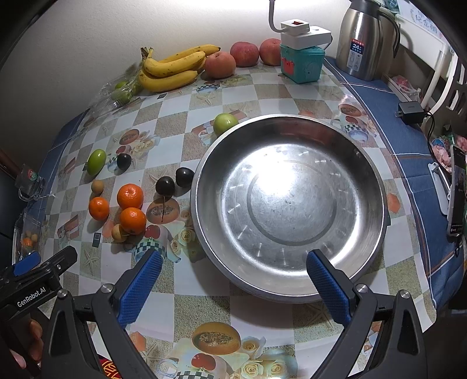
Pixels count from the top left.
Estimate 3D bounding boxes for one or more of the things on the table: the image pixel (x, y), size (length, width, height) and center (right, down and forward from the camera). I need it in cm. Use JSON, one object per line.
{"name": "black plum", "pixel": [165, 186], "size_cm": [2.7, 2.2, 1.7], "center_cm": [-9.4, -0.4, 23.6]}

